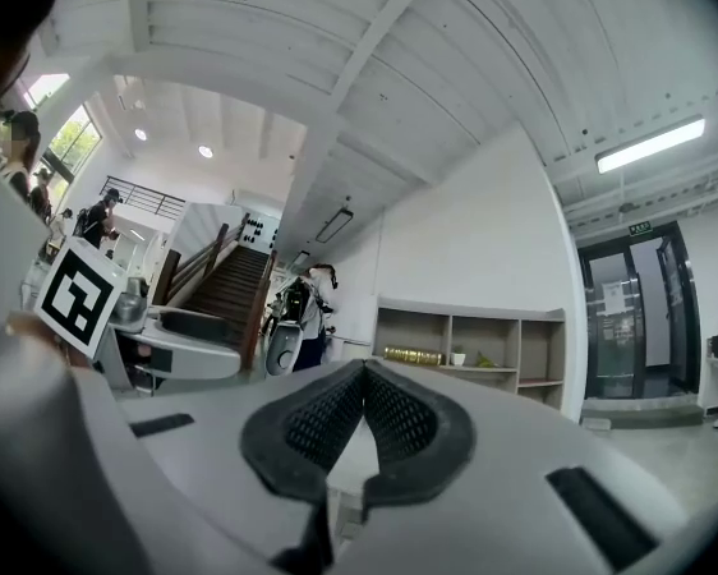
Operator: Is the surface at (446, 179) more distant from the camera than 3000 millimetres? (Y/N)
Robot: N.
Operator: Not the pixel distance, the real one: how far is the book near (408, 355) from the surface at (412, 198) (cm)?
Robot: ~199 centimetres
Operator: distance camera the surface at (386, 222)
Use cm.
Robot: 254 centimetres.
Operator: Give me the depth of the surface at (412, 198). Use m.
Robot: Looks like 2.11 metres.
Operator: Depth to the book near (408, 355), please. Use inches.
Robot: Around 28 inches.
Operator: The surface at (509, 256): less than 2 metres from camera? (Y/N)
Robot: Y.
